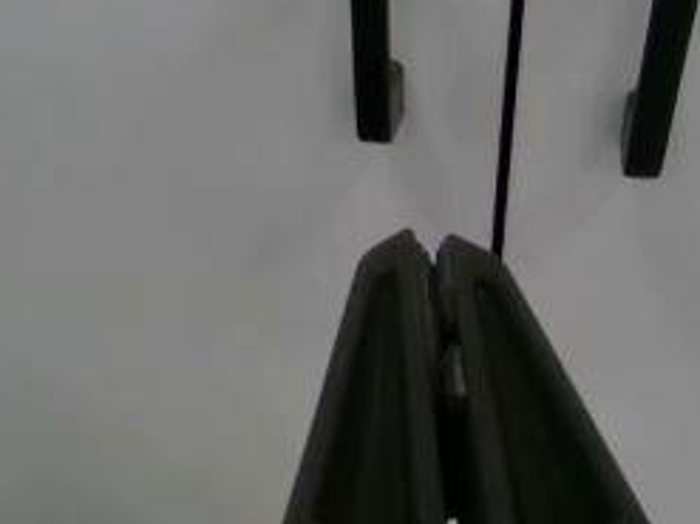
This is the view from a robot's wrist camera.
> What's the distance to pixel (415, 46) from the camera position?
Pixel (415, 46) sits about 253 mm away.
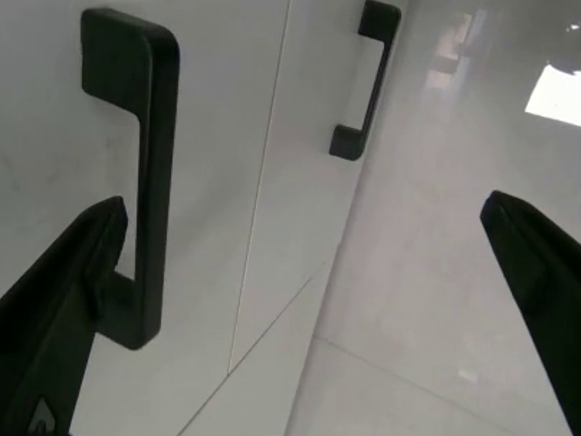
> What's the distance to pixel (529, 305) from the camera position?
Pixel (529, 305) sits about 108 mm away.
